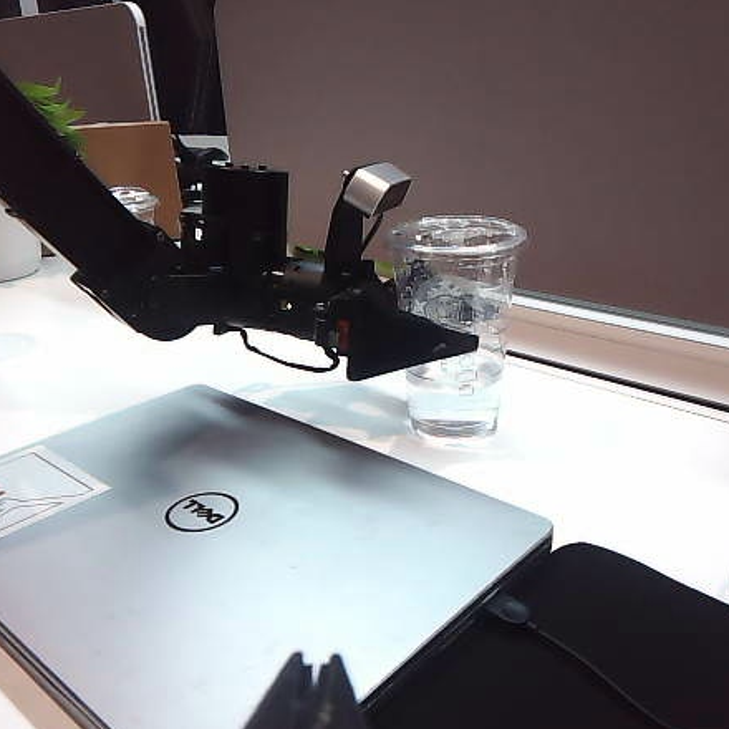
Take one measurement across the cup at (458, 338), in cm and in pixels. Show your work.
Real span: about 15.4 cm
Edges: (458, 216), (458, 438)
Span in pixels = 438 - 216 = 222 px
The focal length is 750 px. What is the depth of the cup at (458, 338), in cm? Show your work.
Distance from the camera = focal length * real span / span in pixels = 750 * 15.4 / 222 = 52.0 cm
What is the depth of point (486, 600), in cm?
35.3
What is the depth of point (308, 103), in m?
0.946
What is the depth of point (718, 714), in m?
0.299
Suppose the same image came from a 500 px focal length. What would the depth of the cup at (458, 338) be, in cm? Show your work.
Distance from the camera = focal length * real span / span in pixels = 500 * 15.4 / 222 = 34.7 cm
